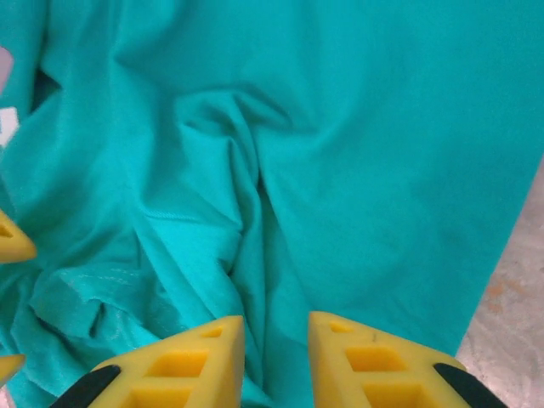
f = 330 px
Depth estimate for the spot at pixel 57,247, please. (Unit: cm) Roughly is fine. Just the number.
17
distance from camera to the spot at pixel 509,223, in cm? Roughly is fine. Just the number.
13
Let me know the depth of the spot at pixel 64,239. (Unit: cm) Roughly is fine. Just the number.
17
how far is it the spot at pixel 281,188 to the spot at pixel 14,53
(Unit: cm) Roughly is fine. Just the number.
18
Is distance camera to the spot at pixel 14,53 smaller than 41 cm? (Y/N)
Y.
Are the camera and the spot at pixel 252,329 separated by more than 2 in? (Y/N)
Y.
